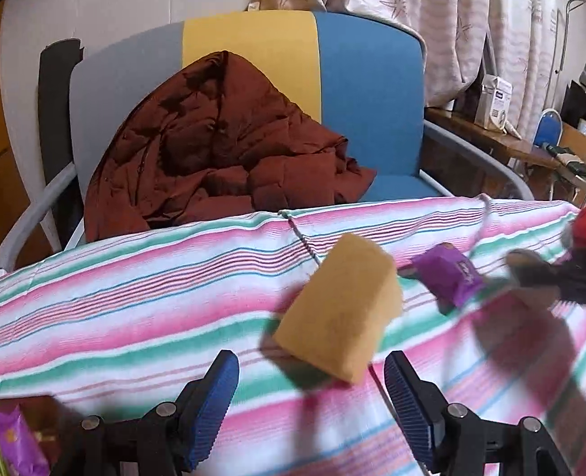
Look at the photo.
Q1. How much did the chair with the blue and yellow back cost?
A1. Can't tell from the photo.

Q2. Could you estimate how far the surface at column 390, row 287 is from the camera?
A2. approximately 15.3 cm

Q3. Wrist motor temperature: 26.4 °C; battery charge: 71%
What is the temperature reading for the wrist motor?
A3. The wrist motor temperature reads 26.4 °C.

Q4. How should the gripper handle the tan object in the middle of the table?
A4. Close the fingers gently around its sides and lift it slowly so that it doesn't slip or get squashed.

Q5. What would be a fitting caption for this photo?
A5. A gripper reaches over a striped tablecloth toward a tan object, with a chair behind the table.

